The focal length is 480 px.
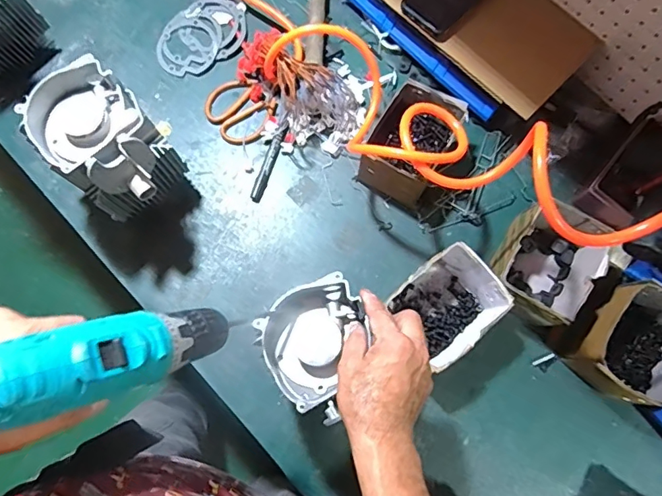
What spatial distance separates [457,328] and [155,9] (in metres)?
0.708

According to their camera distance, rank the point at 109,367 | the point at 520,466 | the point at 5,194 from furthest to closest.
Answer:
the point at 5,194
the point at 520,466
the point at 109,367

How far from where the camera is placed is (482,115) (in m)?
0.733

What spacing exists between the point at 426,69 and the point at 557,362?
0.485 metres

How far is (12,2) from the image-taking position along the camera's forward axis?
0.662m

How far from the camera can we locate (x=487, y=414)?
2.208 feet

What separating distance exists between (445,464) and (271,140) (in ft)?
1.734

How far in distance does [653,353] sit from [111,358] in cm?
69.5

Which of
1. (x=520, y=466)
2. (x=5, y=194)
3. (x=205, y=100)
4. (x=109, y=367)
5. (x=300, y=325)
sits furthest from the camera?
(x=5, y=194)

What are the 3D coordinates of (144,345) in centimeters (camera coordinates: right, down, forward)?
(-12.3, 6.4, 31.7)

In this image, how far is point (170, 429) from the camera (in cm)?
73.2

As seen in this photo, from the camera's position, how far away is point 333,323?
51.7 centimetres

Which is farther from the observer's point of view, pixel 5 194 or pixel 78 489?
pixel 5 194

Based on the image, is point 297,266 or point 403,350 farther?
point 297,266

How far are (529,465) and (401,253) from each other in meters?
0.341

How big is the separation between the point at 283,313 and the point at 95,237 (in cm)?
35.6

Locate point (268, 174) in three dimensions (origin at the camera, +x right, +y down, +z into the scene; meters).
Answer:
(-0.095, -0.113, 0.738)

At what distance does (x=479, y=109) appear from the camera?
0.734m

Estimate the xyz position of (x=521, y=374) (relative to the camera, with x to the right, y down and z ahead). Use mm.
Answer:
(272, 180, 686)

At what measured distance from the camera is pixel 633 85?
70.7 cm

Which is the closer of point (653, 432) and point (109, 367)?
point (109, 367)

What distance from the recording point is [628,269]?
0.692 meters

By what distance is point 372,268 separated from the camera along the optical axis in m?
0.708
